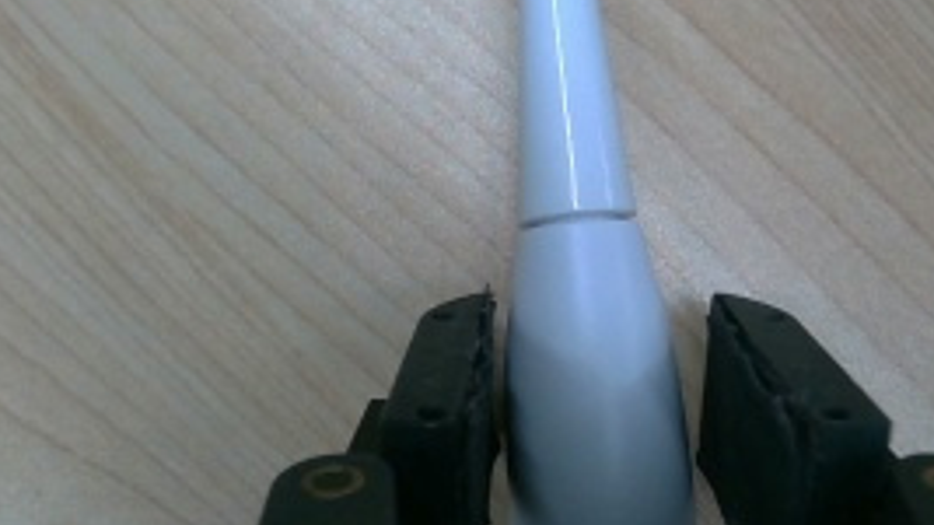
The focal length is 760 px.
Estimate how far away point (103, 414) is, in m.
0.112
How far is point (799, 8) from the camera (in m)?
0.115
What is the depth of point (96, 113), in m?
0.113
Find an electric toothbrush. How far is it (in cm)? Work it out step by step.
Location: (578, 152)
Endpoints: (513, 314), (663, 304)
Span in pixels = sqrt((663 - 513)**2 + (314 - 304)**2) = 150 px
True span ~ 1.7 cm
Depth = focal length * true span / span in pixels = 760 * 1.7 / 150 = 8.6 cm
